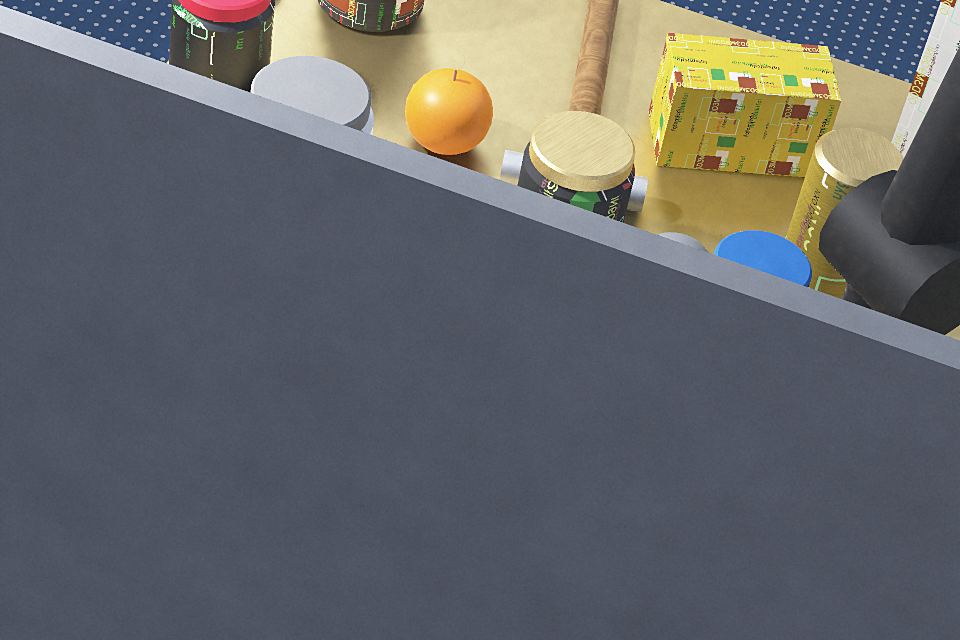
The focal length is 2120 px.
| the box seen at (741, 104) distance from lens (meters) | 1.61 |
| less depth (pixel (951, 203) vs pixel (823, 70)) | pixel (951, 203) |
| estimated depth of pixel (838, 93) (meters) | 1.62 |
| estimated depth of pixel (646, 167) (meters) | 1.65 |
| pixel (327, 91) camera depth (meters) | 1.44 |
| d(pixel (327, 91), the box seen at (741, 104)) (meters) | 0.35 |
